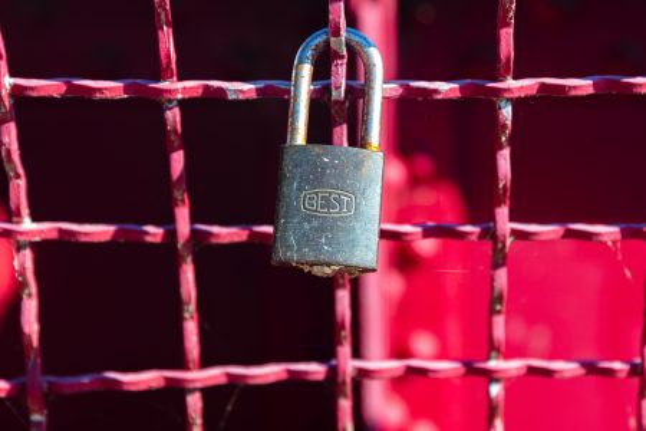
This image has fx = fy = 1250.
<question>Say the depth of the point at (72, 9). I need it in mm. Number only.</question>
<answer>578</answer>
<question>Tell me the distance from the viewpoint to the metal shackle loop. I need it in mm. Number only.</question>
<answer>467</answer>
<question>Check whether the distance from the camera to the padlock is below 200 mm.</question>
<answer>No</answer>
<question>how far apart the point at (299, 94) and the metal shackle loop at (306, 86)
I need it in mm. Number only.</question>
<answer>4</answer>
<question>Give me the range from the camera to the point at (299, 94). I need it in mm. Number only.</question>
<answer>467</answer>
